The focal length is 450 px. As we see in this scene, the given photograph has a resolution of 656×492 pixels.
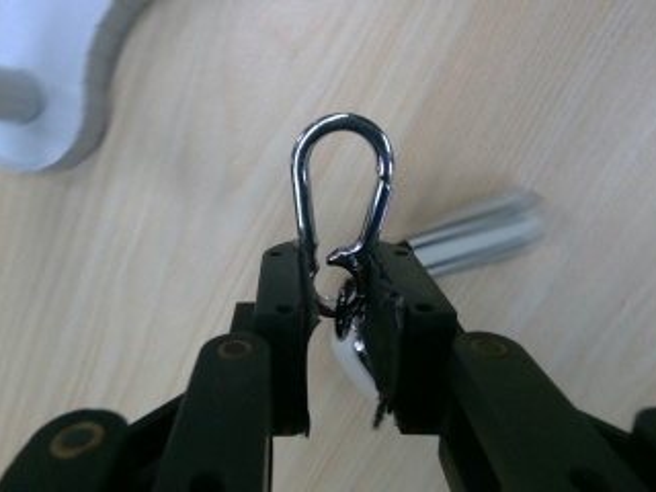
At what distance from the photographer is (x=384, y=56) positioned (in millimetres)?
170

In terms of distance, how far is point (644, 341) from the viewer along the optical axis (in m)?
0.187

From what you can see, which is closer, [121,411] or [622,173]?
[622,173]

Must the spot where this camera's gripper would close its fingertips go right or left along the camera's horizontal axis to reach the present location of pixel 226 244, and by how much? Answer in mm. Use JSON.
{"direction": "left", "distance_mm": 46}

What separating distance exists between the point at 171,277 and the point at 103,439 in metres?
0.143

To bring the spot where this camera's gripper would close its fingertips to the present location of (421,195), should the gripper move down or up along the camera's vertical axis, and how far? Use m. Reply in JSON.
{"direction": "up", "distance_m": 0.026}

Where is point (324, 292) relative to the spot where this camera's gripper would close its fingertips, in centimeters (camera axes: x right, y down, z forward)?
(-0.4, 1.3, 7.6)

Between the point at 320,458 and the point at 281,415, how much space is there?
14.4cm

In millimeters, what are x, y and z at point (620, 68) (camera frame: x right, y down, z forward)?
(106, -65, 168)

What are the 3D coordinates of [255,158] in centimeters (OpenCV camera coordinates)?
(-3.0, -3.5, 17.9)

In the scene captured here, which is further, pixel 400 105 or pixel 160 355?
pixel 160 355

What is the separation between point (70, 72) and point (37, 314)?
0.364 ft

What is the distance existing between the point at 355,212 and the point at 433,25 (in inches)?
2.96

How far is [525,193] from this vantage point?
0.178m

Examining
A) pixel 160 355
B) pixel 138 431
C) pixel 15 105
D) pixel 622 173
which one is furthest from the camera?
pixel 160 355

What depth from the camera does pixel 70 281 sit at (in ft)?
0.634

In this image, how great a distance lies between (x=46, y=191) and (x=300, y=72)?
0.121 meters

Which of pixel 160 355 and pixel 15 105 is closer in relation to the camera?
pixel 15 105

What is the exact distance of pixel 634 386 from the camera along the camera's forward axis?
0.626 ft

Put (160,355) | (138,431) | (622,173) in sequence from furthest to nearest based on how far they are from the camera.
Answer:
(160,355) → (622,173) → (138,431)

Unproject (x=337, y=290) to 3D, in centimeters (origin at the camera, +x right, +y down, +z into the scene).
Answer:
(0.4, 1.9, 18.8)

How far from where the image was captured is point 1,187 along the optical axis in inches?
7.31

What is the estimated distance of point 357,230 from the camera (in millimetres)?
184

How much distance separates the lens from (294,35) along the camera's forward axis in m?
0.169

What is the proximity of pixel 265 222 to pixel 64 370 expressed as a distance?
122mm

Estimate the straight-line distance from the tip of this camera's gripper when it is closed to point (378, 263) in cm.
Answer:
1.6

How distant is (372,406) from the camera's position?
0.198 m
